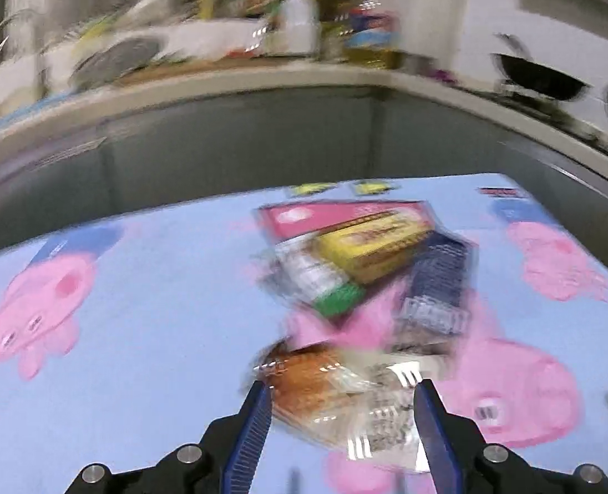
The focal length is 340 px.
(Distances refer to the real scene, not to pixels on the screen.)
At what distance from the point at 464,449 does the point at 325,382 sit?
14.0cm

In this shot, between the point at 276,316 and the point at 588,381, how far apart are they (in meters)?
0.294

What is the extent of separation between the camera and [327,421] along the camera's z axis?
0.618 feet

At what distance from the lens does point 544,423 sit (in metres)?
0.185

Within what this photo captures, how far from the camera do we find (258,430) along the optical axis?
0.095 meters

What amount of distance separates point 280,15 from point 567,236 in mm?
1011

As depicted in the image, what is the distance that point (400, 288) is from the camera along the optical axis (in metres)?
0.295

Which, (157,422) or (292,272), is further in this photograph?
(292,272)

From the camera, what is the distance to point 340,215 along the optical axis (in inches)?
15.47

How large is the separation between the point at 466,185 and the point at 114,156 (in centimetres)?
61.1

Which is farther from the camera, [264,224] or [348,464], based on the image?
[264,224]

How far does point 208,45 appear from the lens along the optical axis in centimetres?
94.1

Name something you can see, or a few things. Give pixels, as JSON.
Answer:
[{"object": "clear wrapper", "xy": [351, 402]}]

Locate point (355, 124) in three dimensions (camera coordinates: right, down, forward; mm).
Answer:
(140, -358, 930)

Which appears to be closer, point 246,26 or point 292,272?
point 292,272

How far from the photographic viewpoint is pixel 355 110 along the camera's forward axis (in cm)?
90.2

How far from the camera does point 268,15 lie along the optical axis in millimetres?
990

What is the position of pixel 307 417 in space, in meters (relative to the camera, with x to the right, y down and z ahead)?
(0.001, 0.103, 0.189)
